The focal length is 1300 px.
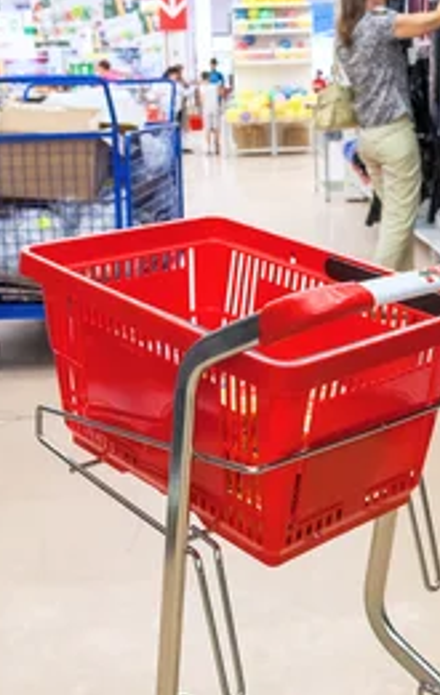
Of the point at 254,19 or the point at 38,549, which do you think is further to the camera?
the point at 254,19

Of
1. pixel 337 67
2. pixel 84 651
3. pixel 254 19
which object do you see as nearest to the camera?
pixel 84 651

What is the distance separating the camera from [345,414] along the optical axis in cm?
158

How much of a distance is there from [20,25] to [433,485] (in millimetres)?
15135

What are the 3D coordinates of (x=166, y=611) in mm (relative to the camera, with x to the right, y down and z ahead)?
(-68, 335, 1638)

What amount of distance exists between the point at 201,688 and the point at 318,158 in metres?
13.0

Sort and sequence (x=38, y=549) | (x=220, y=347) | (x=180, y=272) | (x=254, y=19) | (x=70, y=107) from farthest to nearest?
(x=254, y=19), (x=70, y=107), (x=38, y=549), (x=180, y=272), (x=220, y=347)

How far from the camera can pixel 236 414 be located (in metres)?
1.57

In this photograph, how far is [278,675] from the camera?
2725mm

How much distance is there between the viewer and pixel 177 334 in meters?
1.61

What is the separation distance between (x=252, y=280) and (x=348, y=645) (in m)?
1.03

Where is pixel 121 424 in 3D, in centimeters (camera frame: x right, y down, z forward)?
(-14, 11, 182)

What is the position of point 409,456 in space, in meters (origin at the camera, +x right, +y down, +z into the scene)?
(0.26, 0.15, 1.75)

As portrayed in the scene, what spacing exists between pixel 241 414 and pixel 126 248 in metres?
0.67

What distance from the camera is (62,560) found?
3471 mm

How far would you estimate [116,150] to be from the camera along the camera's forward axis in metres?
5.81

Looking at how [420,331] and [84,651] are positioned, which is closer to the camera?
[420,331]

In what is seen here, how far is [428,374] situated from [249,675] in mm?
1277

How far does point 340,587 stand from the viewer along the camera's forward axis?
3.23m

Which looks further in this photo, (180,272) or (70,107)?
(70,107)

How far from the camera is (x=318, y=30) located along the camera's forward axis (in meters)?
29.4

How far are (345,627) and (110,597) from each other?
602 mm

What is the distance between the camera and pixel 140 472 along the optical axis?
183 centimetres
